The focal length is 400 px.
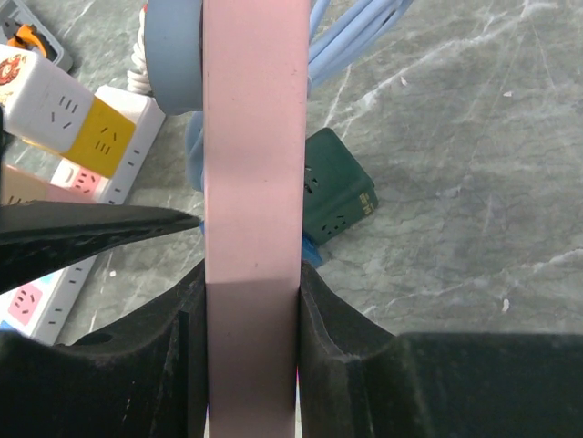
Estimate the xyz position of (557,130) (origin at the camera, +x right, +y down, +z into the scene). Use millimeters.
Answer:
(184, -61, 280)

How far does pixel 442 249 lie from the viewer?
283 mm

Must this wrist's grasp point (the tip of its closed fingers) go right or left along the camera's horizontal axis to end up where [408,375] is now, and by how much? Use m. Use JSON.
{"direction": "right", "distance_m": 0.024}

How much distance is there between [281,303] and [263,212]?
2.7 cm

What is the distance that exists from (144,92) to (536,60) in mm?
351

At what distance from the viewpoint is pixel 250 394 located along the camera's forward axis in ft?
0.39

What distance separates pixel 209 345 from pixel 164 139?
0.33m

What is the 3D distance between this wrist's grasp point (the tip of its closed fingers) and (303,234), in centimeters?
13.0

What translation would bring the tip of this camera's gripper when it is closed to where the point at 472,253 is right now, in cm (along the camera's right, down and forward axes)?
(13.7, 0.5, 12.8)

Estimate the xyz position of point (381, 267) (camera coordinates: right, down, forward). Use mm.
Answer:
(65, 36, 294)

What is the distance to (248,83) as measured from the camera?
101 mm

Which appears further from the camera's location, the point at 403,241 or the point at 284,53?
the point at 403,241

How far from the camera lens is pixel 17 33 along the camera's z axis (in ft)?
1.64

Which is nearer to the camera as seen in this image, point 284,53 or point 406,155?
point 284,53

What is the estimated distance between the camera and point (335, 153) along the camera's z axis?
269 millimetres

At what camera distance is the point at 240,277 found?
11.1cm

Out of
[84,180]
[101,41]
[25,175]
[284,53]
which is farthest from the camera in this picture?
[101,41]

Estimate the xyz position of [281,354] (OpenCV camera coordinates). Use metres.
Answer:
(-0.003, 0.040, 0.116)

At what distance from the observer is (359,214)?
291mm

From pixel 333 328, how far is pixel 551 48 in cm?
31.7

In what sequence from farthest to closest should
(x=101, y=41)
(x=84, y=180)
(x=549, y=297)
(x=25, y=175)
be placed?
(x=101, y=41) → (x=84, y=180) → (x=25, y=175) → (x=549, y=297)

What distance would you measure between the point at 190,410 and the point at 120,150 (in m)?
0.32

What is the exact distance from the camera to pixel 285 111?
10.3 centimetres

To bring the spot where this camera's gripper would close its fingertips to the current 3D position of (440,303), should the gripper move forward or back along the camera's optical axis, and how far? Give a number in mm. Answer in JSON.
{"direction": "forward", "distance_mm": 125}

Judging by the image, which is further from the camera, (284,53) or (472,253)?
(472,253)

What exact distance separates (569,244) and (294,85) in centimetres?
24.2

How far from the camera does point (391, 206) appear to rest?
0.30 meters
